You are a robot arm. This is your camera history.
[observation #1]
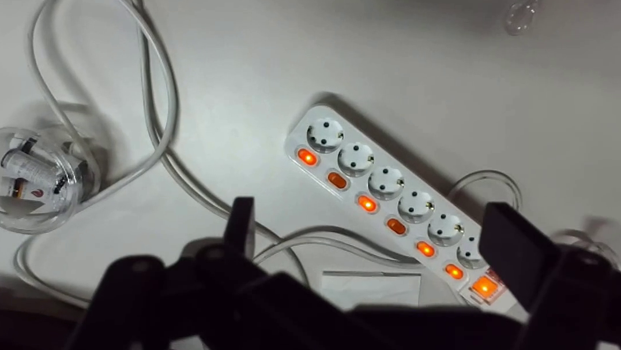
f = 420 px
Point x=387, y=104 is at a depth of 48.0 cm.
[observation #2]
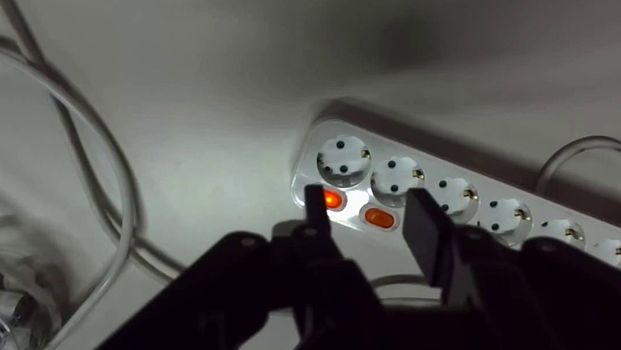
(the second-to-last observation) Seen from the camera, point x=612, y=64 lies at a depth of 47.1 cm.
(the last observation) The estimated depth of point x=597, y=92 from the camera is 34.4 cm.
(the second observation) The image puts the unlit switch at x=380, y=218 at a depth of 31.8 cm.
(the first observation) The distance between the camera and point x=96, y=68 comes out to 46.6 cm.
